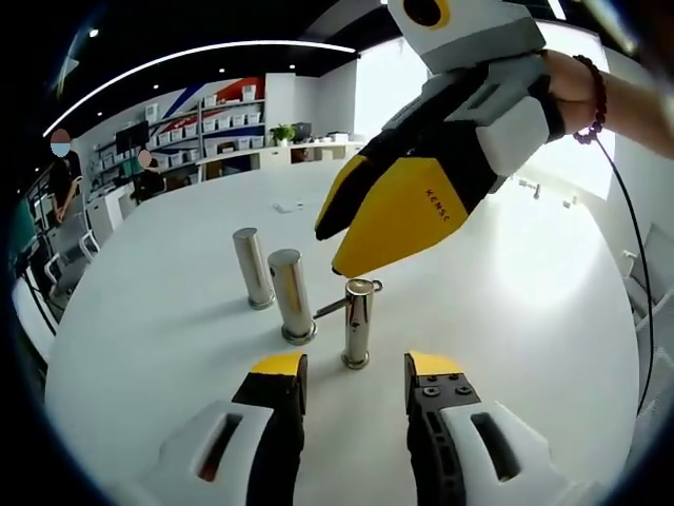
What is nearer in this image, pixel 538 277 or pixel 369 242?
pixel 369 242

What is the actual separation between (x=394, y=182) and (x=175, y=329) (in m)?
0.20

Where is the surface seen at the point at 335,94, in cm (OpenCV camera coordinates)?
(-32.4, -357.1, 397.1)

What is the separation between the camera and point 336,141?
3.36 m

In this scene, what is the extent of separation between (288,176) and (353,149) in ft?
9.18

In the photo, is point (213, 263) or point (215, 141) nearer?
point (213, 263)

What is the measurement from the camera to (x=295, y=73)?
3.85m

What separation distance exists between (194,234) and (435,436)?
38.8 centimetres

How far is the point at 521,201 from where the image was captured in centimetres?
56.9

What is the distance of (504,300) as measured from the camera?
18.0 centimetres

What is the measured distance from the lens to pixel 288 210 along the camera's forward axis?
0.37 metres

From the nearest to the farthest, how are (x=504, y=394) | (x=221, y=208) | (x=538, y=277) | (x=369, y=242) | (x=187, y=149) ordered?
(x=369, y=242) < (x=504, y=394) < (x=538, y=277) < (x=221, y=208) < (x=187, y=149)

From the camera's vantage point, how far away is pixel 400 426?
3.73 inches

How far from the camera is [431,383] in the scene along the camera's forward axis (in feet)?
0.26

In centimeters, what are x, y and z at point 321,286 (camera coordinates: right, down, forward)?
(-2.6, 2.7, 20.2)

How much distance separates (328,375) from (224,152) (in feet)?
16.78

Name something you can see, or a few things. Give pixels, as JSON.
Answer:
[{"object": "cotter pin", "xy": [339, 306]}]

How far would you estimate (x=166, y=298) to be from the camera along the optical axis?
170mm
